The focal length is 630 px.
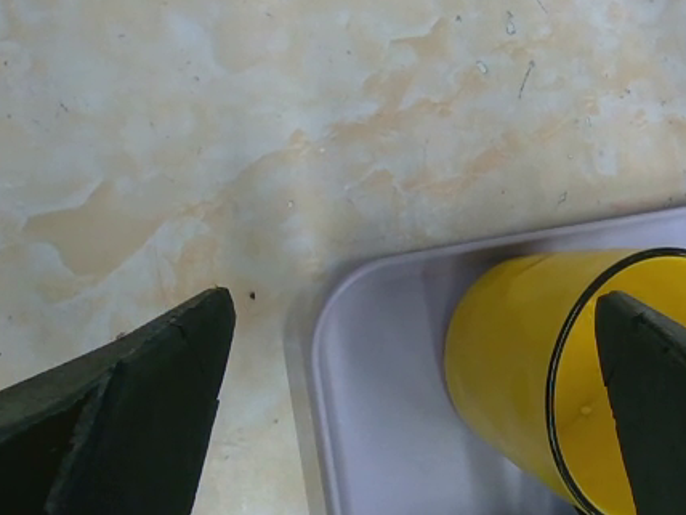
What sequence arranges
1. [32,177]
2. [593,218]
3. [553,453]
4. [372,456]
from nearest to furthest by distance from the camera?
[553,453] → [32,177] → [372,456] → [593,218]

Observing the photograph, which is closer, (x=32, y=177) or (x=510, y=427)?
(x=510, y=427)

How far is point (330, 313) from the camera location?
0.240 metres

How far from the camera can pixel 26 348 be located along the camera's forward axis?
8.62 inches

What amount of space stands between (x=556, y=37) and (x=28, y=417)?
0.261m

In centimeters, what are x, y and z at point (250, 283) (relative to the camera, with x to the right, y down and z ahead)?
(-3.3, 0.9, 23.7)

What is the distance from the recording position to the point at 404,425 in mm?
249

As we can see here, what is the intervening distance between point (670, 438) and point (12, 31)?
0.749 feet

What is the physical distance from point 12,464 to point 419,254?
182 millimetres

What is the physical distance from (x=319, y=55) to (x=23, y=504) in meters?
0.200

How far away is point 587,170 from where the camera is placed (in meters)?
0.275

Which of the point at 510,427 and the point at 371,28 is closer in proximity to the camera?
the point at 510,427

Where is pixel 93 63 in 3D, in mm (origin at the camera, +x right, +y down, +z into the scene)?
(-86, -68, 223)

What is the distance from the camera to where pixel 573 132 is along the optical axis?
0.273 meters

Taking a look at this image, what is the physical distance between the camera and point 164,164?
0.753 ft

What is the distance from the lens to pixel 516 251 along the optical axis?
0.260 m

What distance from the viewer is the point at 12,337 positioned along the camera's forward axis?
21.8 cm

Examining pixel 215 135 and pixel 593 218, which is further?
pixel 593 218

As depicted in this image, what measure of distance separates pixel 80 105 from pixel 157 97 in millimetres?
25

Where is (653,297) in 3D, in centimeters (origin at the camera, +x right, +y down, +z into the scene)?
(11.1, 1.5, 21.5)

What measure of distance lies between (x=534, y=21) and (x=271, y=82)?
122 millimetres

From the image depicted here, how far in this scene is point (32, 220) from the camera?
0.219 meters

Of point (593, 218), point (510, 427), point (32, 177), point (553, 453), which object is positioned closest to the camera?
point (553, 453)
